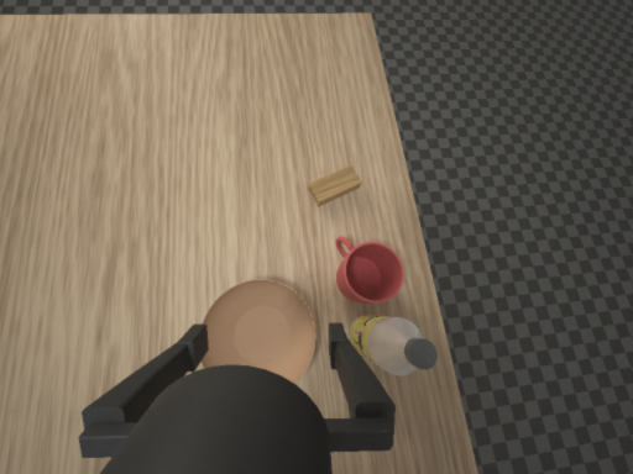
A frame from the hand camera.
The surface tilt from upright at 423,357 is 90°.
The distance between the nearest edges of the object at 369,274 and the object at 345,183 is 8.8 centimeters.
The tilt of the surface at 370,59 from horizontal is 0°.
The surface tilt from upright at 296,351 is 50°.
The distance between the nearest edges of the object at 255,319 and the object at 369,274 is 6.7 centimeters.
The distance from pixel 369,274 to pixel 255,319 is 22.6 centimeters.
